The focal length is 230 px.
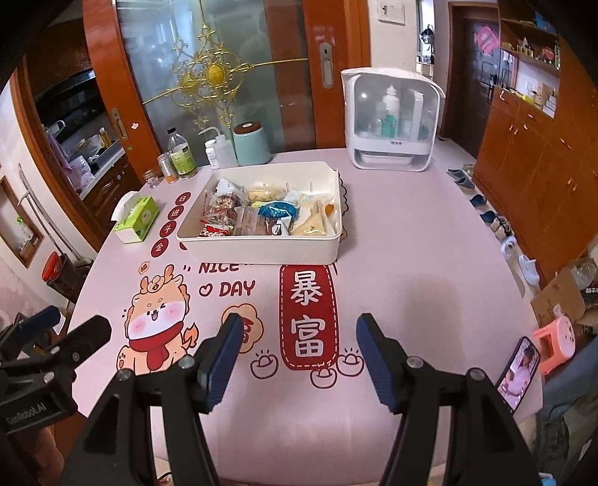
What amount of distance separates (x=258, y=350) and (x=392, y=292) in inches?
9.83

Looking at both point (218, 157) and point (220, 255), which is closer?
point (220, 255)

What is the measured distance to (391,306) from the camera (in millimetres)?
362

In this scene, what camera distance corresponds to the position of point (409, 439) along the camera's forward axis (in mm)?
45

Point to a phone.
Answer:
[518,374]

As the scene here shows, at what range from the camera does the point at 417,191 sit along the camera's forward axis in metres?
0.546

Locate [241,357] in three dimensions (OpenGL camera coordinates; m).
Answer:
(-0.094, -0.161, -0.334)

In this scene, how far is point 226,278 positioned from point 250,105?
58.6cm

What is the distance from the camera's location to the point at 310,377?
307 mm

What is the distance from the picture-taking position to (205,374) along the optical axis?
7.4 cm

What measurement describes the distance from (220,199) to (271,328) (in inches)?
12.12

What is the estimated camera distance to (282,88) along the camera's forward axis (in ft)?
1.937

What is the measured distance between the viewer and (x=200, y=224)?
0.475 meters

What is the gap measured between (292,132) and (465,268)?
688 millimetres

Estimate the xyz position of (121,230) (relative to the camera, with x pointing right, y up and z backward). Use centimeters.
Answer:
(-50.4, 7.6, -49.8)

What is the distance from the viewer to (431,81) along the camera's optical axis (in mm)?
386

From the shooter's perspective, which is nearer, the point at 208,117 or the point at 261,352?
the point at 261,352

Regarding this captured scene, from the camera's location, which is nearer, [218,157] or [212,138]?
[218,157]
